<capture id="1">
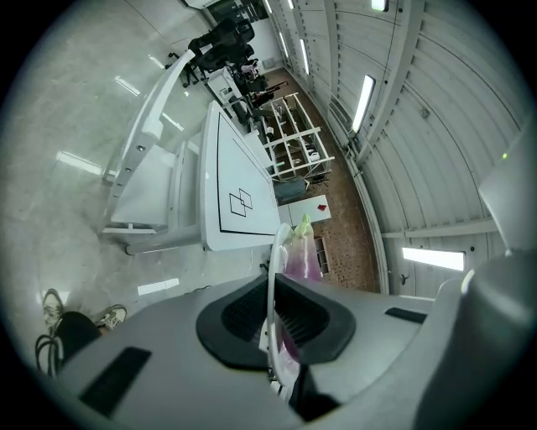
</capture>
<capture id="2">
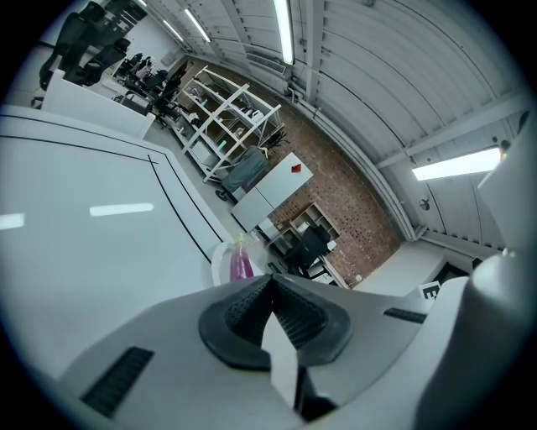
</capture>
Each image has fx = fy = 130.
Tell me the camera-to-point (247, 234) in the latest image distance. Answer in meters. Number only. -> 2.09
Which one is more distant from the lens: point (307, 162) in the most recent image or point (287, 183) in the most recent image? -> point (307, 162) in the most recent image
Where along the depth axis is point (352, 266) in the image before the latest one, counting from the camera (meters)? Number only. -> 2.55
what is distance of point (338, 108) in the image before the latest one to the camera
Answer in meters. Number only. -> 2.22
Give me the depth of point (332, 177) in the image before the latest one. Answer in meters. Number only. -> 2.77
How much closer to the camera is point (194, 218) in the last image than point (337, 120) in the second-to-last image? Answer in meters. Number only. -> 2.15
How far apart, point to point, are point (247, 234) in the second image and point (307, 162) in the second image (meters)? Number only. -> 1.80
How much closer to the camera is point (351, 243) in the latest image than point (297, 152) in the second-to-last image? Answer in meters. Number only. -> 0.58
